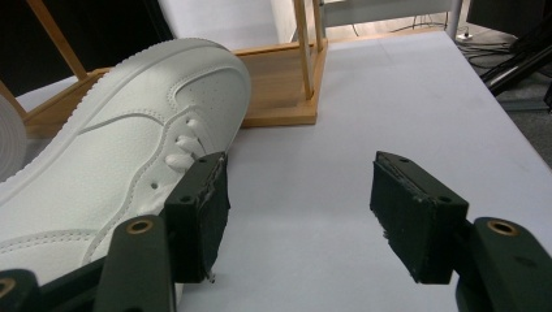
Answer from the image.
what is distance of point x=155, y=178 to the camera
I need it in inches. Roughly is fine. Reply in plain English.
Point x=155, y=178 sits about 6 inches away.
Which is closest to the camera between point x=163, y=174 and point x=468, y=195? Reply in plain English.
Going with point x=163, y=174.
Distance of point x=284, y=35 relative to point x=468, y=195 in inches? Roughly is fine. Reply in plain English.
roughly 79 inches
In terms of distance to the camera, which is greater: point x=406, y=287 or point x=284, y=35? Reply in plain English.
The more distant is point x=284, y=35.
